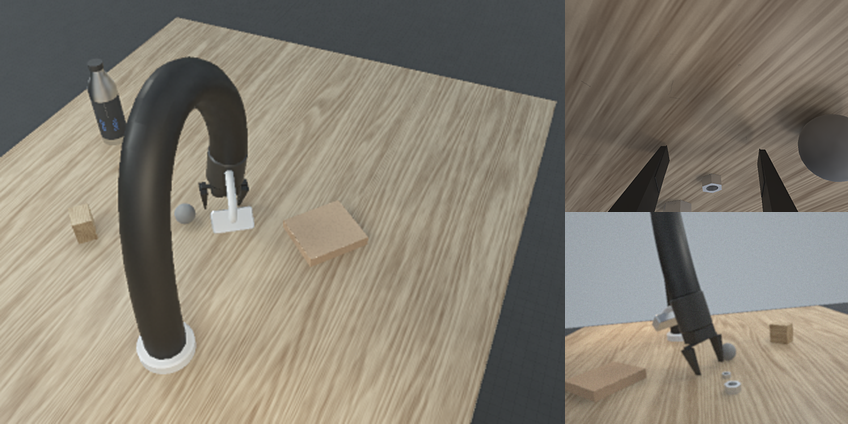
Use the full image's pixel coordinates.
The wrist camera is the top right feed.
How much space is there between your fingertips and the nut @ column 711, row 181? ~3.9 cm
